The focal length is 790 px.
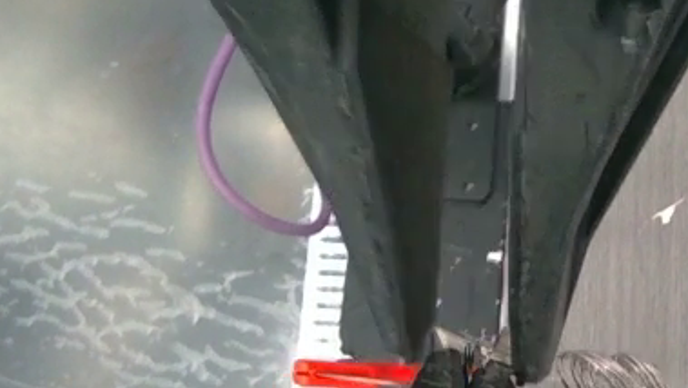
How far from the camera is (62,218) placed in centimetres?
58.2

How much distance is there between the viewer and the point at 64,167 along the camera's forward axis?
23.30 inches

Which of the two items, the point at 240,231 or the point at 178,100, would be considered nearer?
the point at 240,231

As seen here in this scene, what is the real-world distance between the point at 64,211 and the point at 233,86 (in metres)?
0.146

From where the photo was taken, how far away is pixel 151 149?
576mm

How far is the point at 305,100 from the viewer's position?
0.392ft

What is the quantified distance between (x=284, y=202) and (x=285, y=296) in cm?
6.3

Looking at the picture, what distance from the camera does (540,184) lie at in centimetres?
11.3

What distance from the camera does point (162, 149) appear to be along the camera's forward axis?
574 millimetres

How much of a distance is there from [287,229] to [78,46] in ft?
0.696

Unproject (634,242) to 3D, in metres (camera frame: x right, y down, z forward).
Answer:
(0.180, 0.029, 0.467)

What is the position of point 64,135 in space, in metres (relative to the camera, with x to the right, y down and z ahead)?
(-0.191, -0.039, 0.598)

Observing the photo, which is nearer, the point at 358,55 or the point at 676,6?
the point at 676,6

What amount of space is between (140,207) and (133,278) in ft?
0.159

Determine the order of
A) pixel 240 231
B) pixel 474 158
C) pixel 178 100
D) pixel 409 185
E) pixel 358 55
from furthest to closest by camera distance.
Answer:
pixel 178 100, pixel 240 231, pixel 474 158, pixel 409 185, pixel 358 55

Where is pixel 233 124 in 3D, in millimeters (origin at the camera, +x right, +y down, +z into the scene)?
(-72, -46, 563)

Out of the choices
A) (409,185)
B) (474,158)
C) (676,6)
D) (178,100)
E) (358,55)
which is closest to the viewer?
(676,6)

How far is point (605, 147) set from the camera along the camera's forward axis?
10.5 centimetres

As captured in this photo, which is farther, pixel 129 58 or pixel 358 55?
pixel 129 58

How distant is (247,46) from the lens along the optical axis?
0.116m

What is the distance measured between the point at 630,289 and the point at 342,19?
0.400m

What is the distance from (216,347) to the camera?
527 mm

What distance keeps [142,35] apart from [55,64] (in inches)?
2.66
